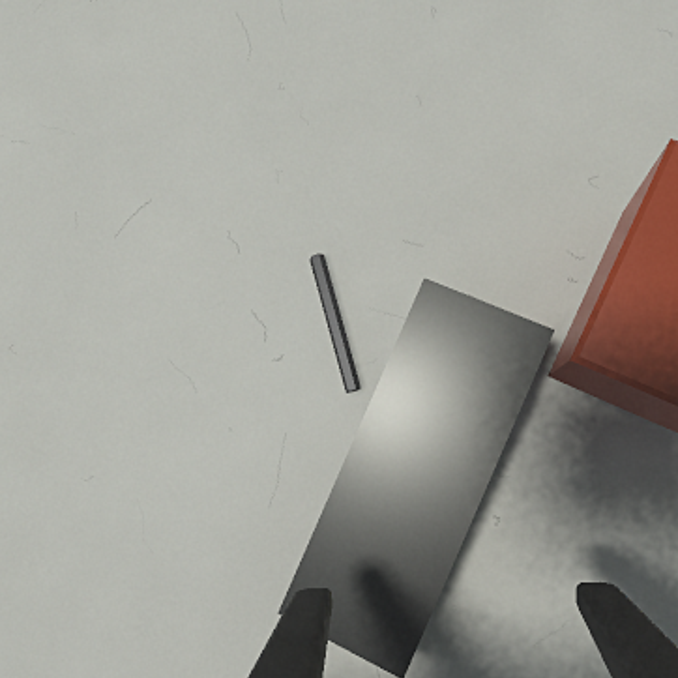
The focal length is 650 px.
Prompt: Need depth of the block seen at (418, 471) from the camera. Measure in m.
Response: ~0.15 m

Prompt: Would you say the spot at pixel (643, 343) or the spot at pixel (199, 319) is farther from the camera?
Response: the spot at pixel (199, 319)

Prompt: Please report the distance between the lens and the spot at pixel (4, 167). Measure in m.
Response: ~0.20 m

